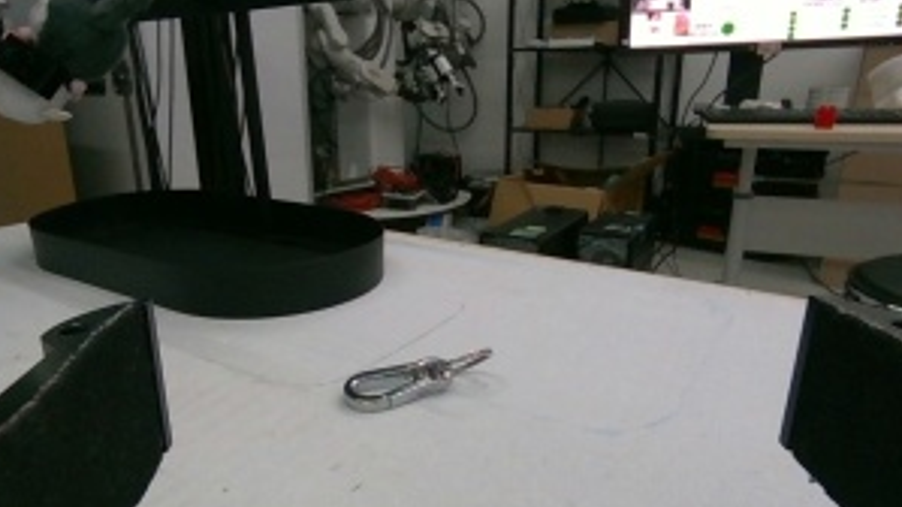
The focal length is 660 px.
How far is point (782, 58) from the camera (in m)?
2.519
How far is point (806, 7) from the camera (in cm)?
145.0
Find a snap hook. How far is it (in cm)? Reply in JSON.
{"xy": [414, 378], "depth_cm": 28.6}
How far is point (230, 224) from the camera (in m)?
0.556
